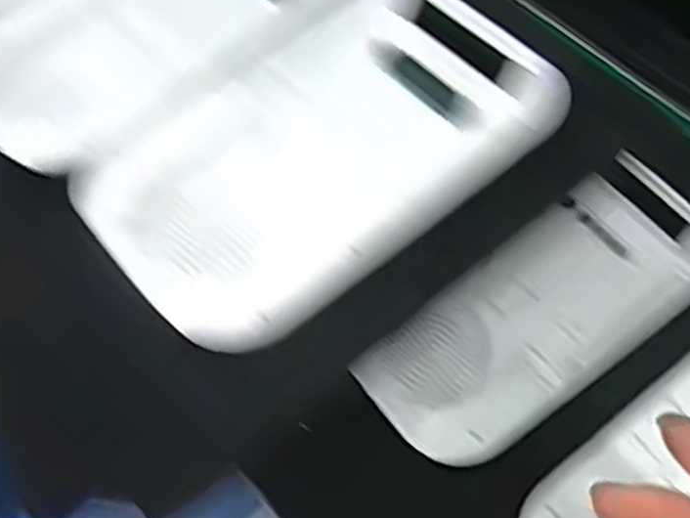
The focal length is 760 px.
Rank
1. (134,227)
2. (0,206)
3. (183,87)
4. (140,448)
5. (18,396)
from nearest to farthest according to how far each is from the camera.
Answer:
(134,227)
(183,87)
(0,206)
(18,396)
(140,448)

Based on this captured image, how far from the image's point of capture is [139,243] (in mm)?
252

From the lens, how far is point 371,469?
0.415 meters

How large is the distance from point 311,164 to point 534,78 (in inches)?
3.35

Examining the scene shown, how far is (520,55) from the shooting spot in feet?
0.894

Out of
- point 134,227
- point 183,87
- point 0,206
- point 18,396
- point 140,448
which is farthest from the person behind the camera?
point 140,448

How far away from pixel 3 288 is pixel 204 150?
14.6cm

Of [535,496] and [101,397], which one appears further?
[101,397]

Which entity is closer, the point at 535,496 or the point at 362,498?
the point at 535,496

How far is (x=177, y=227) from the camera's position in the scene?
10.23 inches

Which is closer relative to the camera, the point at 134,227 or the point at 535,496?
the point at 134,227

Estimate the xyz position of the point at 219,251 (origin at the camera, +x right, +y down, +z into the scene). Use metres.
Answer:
(-0.042, -0.003, 0.253)

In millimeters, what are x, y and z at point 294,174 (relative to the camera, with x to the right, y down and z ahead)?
(-18, -30, 268)

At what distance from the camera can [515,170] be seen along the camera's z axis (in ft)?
0.861

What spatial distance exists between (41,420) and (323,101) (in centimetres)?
24.8

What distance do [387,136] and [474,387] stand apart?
11.0 cm

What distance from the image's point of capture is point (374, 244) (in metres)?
0.243

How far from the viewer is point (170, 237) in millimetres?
257

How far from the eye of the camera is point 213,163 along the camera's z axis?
272 millimetres

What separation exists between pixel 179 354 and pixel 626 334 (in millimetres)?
241

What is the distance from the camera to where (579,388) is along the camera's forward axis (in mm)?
305

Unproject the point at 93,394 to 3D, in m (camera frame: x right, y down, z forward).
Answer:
(-0.138, 0.074, 0.420)

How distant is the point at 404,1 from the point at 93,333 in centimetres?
23.6
